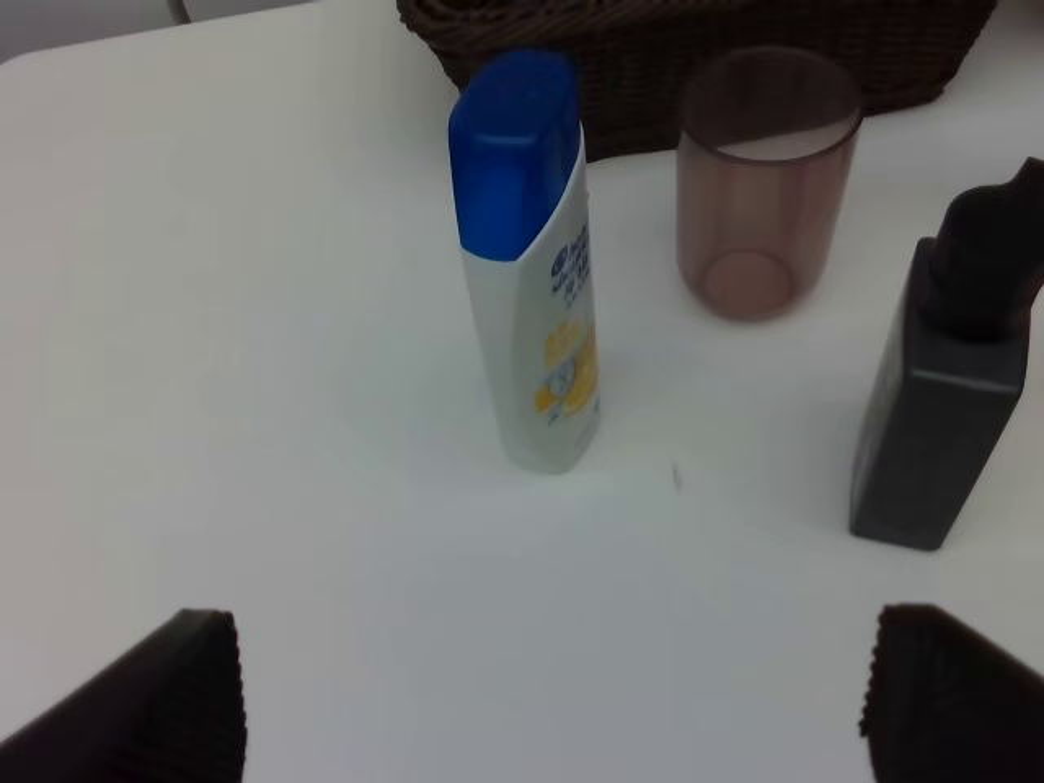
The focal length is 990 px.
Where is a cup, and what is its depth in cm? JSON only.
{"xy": [762, 180], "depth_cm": 37.6}
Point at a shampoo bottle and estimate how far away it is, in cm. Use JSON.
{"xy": [532, 309], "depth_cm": 33.6}
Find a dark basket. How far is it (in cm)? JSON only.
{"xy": [654, 51], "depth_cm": 46.4}
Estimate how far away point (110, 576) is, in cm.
41.0
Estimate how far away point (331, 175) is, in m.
0.538
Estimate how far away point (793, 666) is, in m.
0.368
